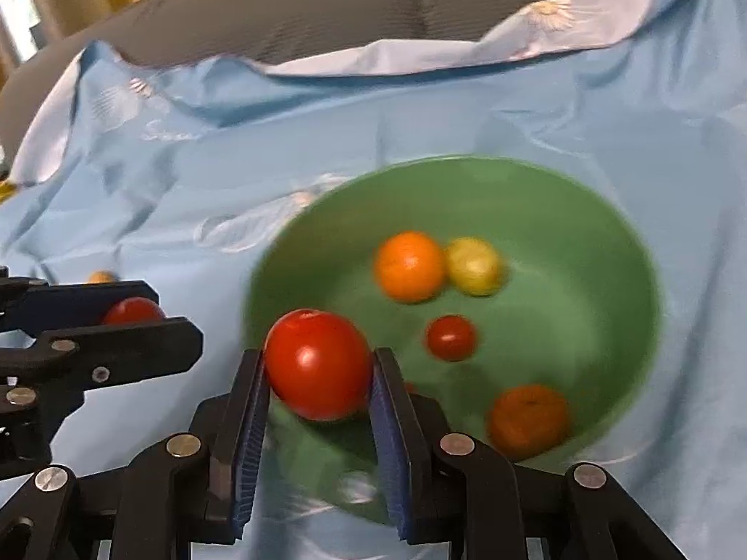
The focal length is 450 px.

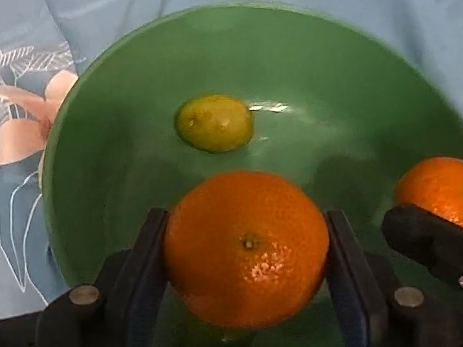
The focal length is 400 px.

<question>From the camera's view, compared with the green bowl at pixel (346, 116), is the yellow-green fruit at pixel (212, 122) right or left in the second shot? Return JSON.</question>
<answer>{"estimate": "left"}</answer>
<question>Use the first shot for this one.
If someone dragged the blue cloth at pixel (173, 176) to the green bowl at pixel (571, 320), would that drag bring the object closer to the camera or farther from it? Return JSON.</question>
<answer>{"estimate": "closer"}</answer>
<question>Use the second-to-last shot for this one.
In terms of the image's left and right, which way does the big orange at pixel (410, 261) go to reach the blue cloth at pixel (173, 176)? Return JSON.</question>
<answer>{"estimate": "left"}</answer>
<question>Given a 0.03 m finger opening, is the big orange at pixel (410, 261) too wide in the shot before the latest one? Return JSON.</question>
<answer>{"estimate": true}</answer>
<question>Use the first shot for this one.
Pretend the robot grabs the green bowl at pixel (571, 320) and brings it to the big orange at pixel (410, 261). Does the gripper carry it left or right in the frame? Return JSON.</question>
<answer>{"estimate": "left"}</answer>
